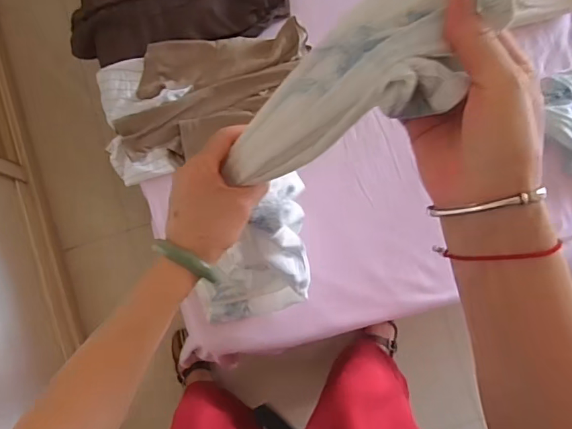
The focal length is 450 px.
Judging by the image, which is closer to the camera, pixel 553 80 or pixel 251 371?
pixel 553 80

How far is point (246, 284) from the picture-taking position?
0.836 m

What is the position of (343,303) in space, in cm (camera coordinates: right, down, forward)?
(9.9, 16.7, 85.7)

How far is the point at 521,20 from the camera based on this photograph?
899 mm

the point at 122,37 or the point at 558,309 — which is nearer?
the point at 558,309

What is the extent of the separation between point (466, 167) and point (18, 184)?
3.865 ft

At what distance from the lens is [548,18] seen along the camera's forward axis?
0.915 m

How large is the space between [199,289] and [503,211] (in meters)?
0.639

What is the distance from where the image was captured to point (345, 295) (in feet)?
2.820

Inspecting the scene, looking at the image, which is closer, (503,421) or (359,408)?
(503,421)

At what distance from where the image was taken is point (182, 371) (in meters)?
1.208

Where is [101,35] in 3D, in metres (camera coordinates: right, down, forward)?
(-0.382, -0.364, 0.888)

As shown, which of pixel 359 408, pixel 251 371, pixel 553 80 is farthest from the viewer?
pixel 251 371

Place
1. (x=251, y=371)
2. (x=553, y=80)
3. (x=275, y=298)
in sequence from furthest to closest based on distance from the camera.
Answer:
1. (x=251, y=371)
2. (x=553, y=80)
3. (x=275, y=298)

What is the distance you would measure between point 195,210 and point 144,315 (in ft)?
0.302

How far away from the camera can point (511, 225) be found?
0.928ft

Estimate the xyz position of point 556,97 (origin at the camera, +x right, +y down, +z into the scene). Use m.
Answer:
(0.465, -0.204, 0.906)

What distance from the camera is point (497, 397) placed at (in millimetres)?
320

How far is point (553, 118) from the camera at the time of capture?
89.7 centimetres

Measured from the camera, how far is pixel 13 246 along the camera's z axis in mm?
1031

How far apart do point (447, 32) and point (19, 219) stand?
1.115 metres

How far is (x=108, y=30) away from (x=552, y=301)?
889mm

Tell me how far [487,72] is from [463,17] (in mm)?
34
